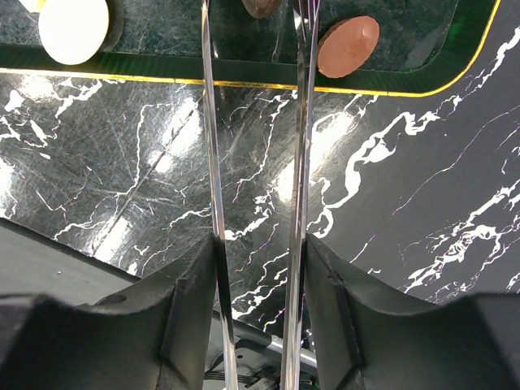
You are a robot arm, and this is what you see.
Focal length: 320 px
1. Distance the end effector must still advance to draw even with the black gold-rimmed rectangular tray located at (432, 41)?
Along the tool axis, the black gold-rimmed rectangular tray sits beyond the tool tip by 11.2 cm.
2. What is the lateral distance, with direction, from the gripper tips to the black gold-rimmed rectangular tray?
Taken left-right from the claw, the black gold-rimmed rectangular tray is located 10.4 cm to the right.
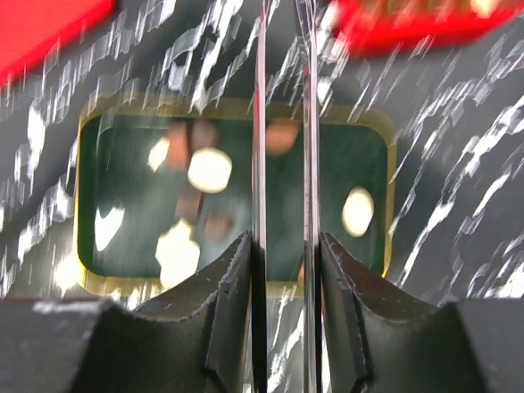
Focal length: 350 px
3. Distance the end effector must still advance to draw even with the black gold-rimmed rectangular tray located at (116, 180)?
Along the tool axis, the black gold-rimmed rectangular tray sits beyond the tool tip by 16.0 cm.
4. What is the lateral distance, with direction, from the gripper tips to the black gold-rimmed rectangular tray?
Taken left-right from the claw, the black gold-rimmed rectangular tray is located 17.6 cm to the left.
